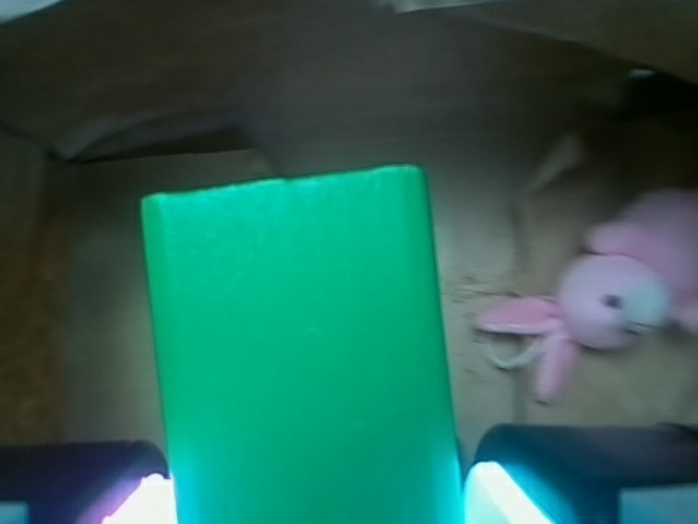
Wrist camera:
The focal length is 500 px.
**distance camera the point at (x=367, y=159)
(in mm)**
Approximately 217 mm.

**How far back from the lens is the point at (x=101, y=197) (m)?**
It's about 0.224 m away.

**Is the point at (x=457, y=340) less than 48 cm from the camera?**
yes

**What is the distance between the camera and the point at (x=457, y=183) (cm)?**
20.8 cm or so.

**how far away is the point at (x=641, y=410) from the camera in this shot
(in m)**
Maybe 0.186 m.

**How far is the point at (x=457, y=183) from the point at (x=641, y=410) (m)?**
Close to 0.112 m.

